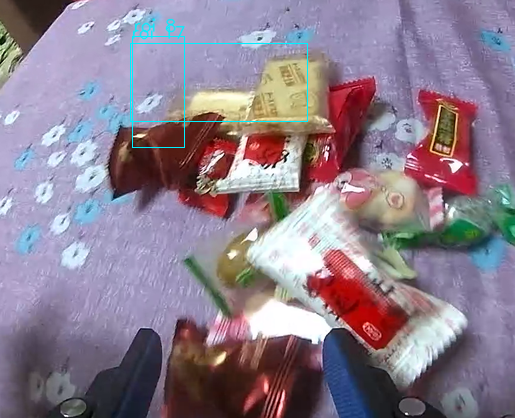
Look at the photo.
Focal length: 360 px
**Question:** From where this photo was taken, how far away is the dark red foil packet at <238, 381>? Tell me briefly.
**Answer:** It's about 12.2cm away.

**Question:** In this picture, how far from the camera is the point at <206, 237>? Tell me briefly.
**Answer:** 18.7cm.

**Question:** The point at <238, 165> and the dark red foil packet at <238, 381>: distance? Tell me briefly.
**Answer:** Just about 9.9cm.

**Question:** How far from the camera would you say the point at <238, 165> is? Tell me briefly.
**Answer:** 17.4cm, roughly.

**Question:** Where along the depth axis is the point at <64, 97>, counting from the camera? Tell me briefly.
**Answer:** It's about 29.3cm away.

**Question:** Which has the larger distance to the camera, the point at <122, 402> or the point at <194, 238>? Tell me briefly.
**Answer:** The more distant is the point at <194, 238>.

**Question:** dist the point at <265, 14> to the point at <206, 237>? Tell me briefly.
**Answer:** About 19.2cm apart.

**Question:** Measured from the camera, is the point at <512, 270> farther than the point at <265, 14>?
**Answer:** no

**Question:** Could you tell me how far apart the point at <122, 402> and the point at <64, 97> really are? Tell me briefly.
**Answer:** I get 30.6cm.

